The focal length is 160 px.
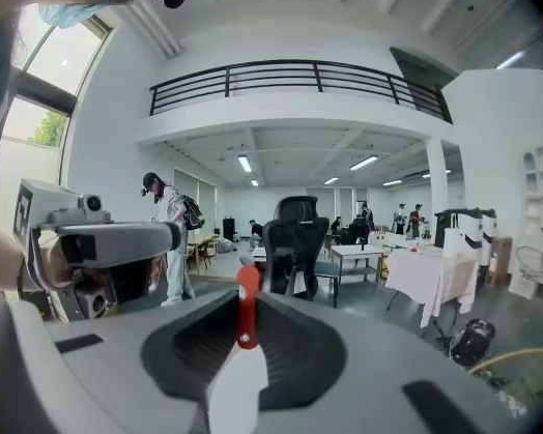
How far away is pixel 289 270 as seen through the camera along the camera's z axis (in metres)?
1.093

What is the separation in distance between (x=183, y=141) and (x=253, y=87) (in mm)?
1708

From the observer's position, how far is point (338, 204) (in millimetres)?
4771

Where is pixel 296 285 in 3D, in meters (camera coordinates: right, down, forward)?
(0.190, 0.493, 1.083)

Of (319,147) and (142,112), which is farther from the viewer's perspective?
(319,147)

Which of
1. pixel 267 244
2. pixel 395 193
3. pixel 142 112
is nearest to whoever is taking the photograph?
pixel 267 244

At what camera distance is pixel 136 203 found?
2.054 metres

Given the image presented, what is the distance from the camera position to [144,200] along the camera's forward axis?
2.239m

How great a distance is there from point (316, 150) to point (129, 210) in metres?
3.841

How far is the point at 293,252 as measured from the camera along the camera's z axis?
1054mm

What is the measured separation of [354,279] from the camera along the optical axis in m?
2.293

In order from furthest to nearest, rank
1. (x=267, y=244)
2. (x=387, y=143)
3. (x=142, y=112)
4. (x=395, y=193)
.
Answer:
(x=395, y=193), (x=387, y=143), (x=142, y=112), (x=267, y=244)

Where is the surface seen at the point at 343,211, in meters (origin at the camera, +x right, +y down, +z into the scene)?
(2.282, -0.164, 4.799)

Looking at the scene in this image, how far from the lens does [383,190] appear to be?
4.703 m

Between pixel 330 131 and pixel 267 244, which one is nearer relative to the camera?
pixel 267 244

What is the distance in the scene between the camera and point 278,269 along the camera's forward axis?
1.061m

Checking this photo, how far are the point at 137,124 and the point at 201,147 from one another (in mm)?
1394

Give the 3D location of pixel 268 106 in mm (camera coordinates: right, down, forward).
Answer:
(-6, -1522, 1898)

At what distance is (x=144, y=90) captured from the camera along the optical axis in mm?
1787

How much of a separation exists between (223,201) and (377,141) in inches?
175.05

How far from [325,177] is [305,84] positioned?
9.826ft

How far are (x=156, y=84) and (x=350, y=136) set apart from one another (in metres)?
3.674
